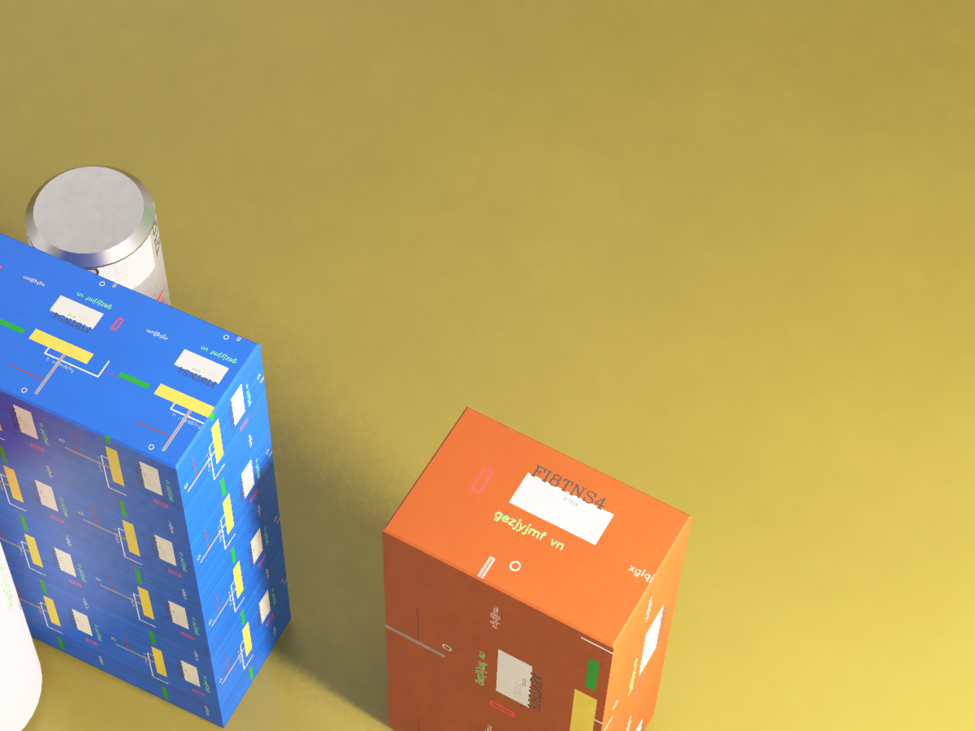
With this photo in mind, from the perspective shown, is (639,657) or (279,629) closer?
(639,657)

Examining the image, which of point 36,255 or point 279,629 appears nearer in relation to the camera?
point 36,255

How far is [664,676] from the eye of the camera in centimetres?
95.1

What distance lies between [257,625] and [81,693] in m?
0.09

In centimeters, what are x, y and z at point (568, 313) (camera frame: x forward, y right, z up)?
(105.4, 3.8, 2.5)

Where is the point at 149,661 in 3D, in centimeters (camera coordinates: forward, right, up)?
(91.2, -13.8, -12.1)

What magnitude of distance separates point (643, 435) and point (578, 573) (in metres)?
0.24

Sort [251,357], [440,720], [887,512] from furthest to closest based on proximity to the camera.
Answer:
[887,512]
[440,720]
[251,357]

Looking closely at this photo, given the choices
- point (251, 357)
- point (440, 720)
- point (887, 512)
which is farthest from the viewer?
point (887, 512)

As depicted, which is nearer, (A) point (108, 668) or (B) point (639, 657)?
(B) point (639, 657)

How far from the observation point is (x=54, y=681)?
0.94 meters

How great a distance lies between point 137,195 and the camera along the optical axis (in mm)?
919

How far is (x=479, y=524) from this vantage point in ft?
2.62

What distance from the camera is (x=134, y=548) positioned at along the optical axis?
82.8 cm

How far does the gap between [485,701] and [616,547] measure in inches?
4.16

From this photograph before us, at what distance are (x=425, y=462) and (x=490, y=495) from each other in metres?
0.20

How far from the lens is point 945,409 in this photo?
1.03m

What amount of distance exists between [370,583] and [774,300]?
9.52 inches

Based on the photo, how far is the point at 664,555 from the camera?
0.79 meters

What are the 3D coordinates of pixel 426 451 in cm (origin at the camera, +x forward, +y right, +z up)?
(101.0, -2.8, -3.9)

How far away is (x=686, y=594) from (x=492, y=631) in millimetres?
182

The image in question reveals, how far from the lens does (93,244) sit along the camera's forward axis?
0.90 metres

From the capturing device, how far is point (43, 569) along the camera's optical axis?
2.910ft
